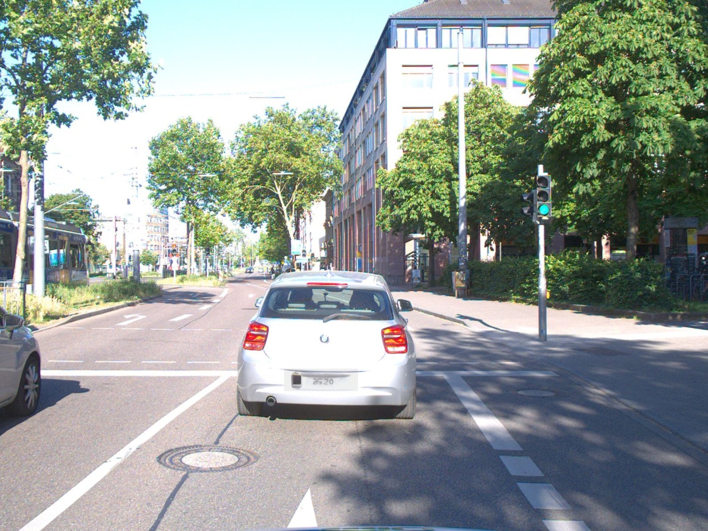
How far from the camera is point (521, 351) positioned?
13.3 meters

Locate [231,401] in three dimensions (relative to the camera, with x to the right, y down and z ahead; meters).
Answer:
(-1.34, 1.42, 7.82)

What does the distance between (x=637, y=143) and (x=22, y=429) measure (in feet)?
66.7

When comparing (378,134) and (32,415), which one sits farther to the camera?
(378,134)

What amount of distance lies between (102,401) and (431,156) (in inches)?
1173

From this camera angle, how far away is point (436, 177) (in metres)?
36.2

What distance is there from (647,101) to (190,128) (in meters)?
48.1

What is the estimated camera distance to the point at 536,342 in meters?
14.6

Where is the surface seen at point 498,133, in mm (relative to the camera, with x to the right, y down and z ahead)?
(7127, -6220, 35495)

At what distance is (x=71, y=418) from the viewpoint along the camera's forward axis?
6.86m

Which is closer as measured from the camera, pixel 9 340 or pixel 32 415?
pixel 9 340

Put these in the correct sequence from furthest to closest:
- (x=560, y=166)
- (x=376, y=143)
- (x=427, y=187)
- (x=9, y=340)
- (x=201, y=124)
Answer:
(x=376, y=143) > (x=201, y=124) > (x=427, y=187) > (x=560, y=166) > (x=9, y=340)

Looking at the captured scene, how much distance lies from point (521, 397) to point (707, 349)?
5.75 m

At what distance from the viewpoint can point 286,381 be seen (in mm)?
6291

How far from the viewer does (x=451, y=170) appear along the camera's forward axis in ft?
114

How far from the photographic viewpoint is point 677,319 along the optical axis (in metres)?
17.9

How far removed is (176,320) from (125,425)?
44.9 ft

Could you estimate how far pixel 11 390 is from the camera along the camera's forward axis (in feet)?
21.3

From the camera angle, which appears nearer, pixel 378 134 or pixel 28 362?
pixel 28 362

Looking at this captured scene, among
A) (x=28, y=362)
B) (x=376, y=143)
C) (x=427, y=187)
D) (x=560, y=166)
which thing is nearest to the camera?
(x=28, y=362)

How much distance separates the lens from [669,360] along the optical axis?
11.3 metres

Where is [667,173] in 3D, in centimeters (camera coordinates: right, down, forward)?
(1019, -285, 2339)

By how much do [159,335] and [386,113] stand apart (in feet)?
150
